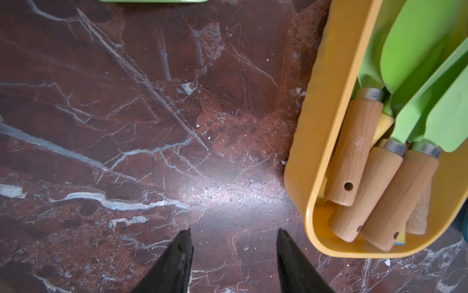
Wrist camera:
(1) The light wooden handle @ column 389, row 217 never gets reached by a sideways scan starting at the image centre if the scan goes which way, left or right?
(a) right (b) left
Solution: b
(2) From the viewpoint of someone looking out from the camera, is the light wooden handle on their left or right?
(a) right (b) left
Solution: a
